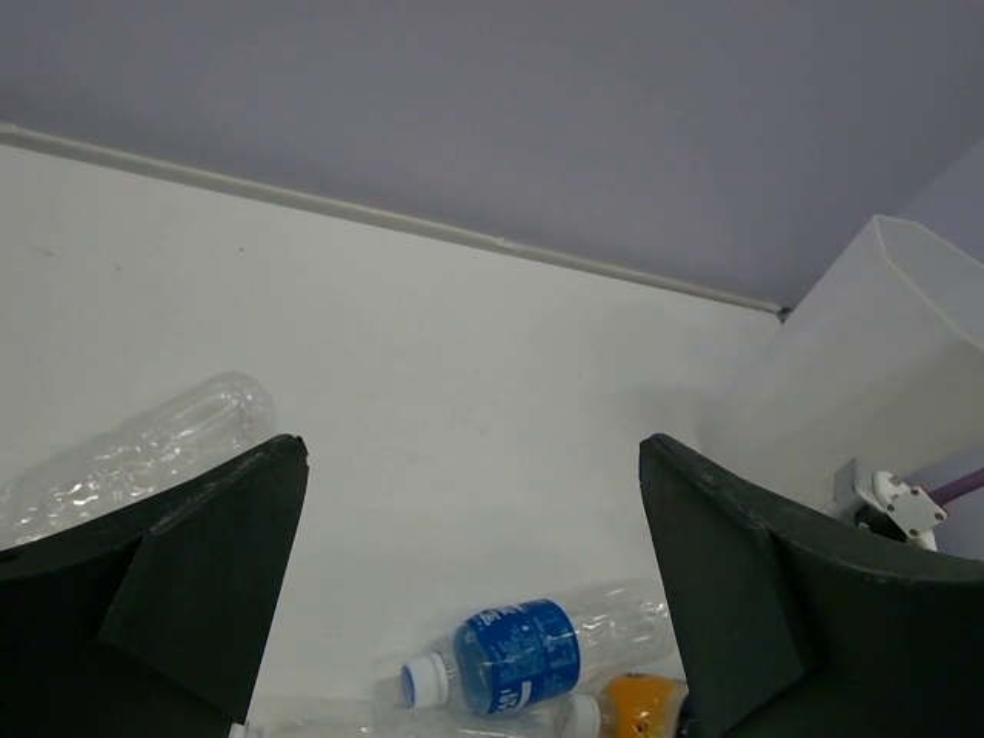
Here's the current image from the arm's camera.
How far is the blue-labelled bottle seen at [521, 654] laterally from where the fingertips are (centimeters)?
Measured sideways from the fingers, the position of the blue-labelled bottle seen at [521, 654] is 2.3 cm right.
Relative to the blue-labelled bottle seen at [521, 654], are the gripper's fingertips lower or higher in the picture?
In the picture, the gripper's fingertips appear higher than the blue-labelled bottle seen at [521, 654].
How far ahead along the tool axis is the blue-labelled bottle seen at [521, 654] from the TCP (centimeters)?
Measured along the approach axis, the fingertips are short of the blue-labelled bottle seen at [521, 654] by 2.4 cm.
